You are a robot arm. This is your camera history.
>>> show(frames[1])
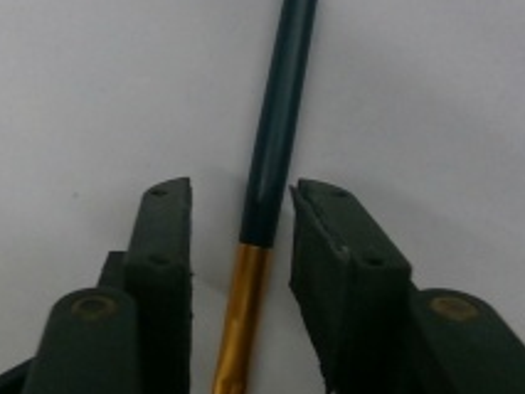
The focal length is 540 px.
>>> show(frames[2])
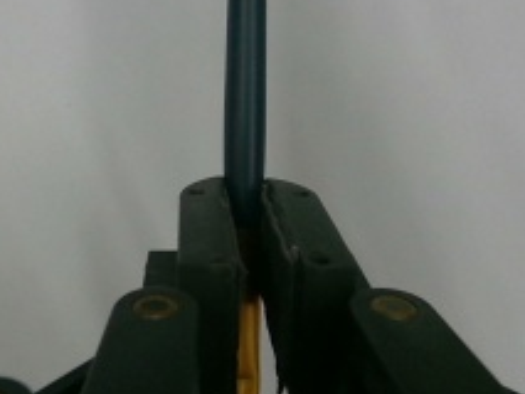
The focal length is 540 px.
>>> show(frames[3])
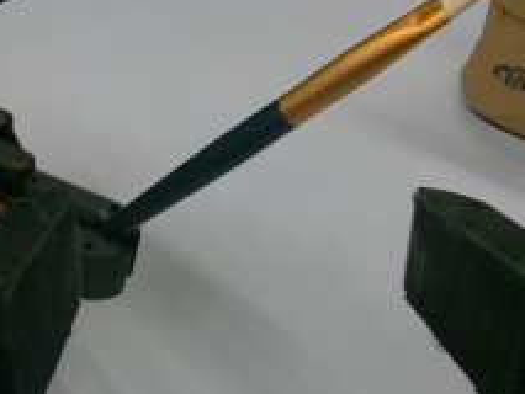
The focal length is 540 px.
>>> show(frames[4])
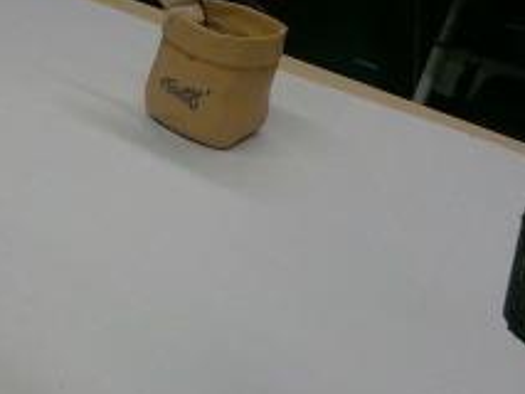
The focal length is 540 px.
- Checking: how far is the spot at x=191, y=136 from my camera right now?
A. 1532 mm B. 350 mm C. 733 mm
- B. 350 mm
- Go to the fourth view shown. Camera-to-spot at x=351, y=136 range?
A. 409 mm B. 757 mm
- A. 409 mm
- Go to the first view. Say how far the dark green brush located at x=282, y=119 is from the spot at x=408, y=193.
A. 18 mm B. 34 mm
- B. 34 mm
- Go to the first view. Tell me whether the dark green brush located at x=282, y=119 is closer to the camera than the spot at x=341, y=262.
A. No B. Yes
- A. No
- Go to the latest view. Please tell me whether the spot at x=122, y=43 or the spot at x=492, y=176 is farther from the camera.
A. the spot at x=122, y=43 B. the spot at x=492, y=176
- A. the spot at x=122, y=43
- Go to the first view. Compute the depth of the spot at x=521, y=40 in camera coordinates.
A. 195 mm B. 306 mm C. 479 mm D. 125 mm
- D. 125 mm
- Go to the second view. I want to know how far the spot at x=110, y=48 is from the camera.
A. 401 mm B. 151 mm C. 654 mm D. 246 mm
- B. 151 mm
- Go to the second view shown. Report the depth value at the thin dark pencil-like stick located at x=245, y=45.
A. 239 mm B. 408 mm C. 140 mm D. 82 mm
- D. 82 mm
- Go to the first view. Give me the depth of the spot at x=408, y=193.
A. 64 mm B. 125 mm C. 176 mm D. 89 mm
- B. 125 mm
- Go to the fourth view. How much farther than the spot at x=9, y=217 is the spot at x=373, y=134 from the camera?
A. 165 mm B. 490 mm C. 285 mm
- A. 165 mm
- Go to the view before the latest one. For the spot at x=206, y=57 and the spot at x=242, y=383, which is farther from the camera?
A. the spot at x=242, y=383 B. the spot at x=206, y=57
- B. the spot at x=206, y=57
